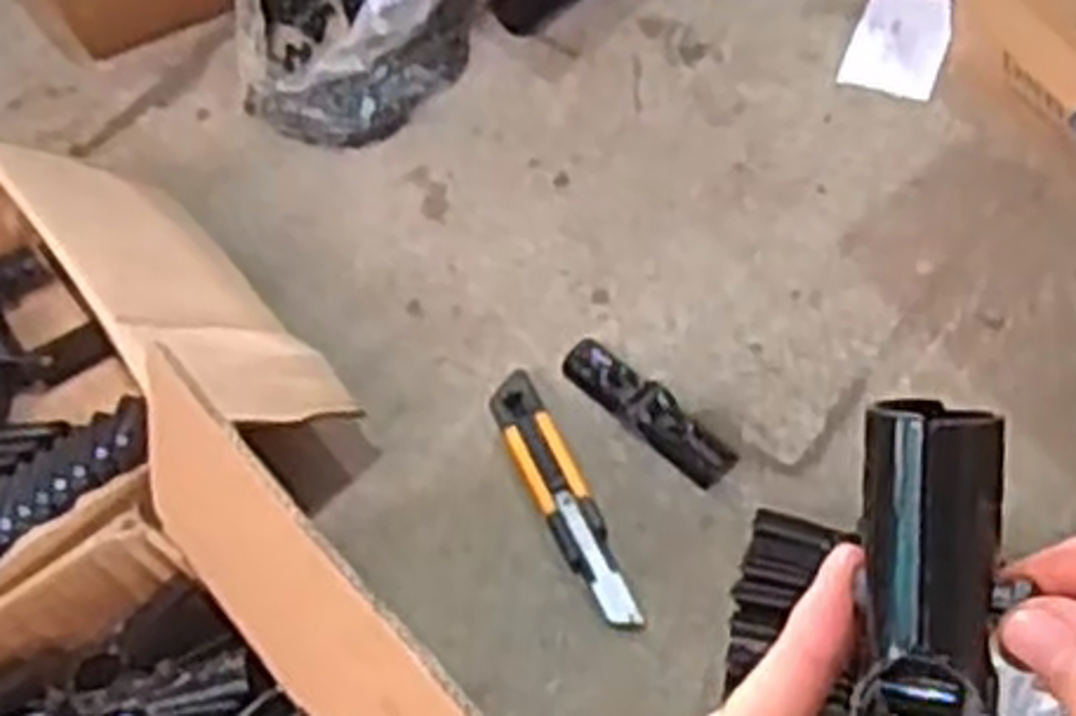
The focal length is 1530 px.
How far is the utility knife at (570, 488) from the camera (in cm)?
93.3
